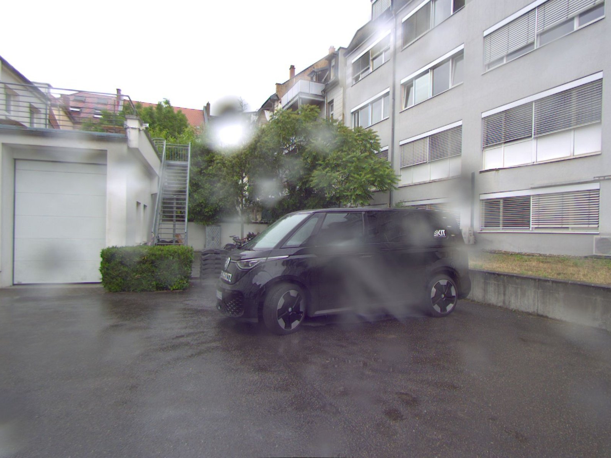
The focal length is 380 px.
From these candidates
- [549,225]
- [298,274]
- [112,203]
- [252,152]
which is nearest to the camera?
[298,274]

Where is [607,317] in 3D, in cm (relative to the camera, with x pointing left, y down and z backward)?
(-457, 129, -568)

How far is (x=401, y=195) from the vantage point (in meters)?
19.2

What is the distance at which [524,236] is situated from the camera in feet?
42.4

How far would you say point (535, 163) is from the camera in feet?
41.2

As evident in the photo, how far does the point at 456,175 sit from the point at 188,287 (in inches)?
463

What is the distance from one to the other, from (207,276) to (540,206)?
11.0 metres

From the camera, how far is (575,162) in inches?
448

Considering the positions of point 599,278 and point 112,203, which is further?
point 112,203

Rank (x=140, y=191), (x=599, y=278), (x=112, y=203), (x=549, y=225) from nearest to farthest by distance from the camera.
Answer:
1. (x=599, y=278)
2. (x=112, y=203)
3. (x=549, y=225)
4. (x=140, y=191)

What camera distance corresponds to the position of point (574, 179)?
449 inches

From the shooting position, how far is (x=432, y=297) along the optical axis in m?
6.57

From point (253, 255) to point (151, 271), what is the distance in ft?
14.2

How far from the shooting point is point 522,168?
13006 millimetres

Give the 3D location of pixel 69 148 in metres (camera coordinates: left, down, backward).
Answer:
(6.66, -2.18, -10.61)

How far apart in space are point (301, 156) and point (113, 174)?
31.5 ft

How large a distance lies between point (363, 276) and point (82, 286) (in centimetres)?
806

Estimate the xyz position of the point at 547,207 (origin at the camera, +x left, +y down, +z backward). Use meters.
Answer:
(-7.93, -0.67, -12.36)

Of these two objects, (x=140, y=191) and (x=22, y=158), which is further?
(x=140, y=191)

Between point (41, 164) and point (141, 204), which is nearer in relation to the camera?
point (41, 164)

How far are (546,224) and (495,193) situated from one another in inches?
82.6

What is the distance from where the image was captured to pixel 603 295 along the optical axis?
578 cm

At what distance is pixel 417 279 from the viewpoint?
21.1 feet
